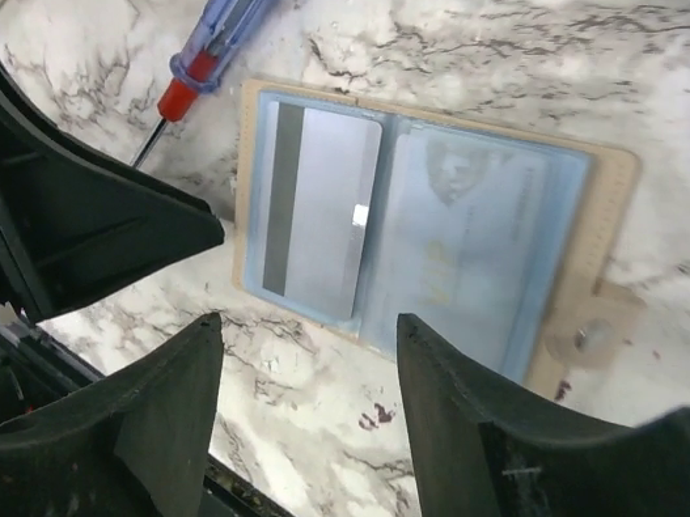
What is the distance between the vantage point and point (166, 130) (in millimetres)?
275

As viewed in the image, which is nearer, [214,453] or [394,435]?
[394,435]

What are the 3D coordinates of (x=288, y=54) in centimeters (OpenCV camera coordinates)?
(-2.4, -8.8, 21.9)

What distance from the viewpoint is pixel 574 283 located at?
175 millimetres

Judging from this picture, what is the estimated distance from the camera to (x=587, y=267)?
0.561 feet

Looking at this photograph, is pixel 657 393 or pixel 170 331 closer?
pixel 657 393

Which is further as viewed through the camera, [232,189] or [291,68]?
[232,189]

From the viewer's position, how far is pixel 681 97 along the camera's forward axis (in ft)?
0.483

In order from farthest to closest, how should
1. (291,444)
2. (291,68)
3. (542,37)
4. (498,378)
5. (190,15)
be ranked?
(291,444) > (190,15) > (291,68) > (542,37) > (498,378)

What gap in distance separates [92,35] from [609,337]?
1.014 ft

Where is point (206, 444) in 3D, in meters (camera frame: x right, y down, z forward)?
(-0.035, 0.046, 0.126)

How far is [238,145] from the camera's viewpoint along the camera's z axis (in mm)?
247

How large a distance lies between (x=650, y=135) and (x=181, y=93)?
7.52 inches

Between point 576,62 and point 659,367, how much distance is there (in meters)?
0.100

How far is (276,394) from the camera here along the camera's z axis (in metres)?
0.271

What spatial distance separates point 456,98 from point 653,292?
3.57 inches

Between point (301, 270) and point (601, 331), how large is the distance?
127 mm

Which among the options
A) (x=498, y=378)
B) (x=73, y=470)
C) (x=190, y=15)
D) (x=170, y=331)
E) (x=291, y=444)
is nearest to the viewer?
(x=73, y=470)

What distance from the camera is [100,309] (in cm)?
35.7

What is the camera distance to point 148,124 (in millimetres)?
282

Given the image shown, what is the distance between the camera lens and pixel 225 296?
276 mm

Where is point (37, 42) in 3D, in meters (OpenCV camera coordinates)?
(-0.203, -0.143, 0.329)

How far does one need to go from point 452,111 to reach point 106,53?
0.707 feet
